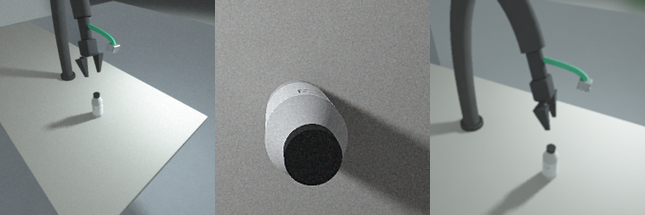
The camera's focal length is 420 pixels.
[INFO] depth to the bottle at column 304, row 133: 8in
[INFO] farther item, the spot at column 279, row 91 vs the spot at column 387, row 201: the spot at column 387, row 201
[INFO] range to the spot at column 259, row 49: 13in
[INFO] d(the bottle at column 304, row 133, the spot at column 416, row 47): 7in
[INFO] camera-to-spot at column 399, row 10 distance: 13in
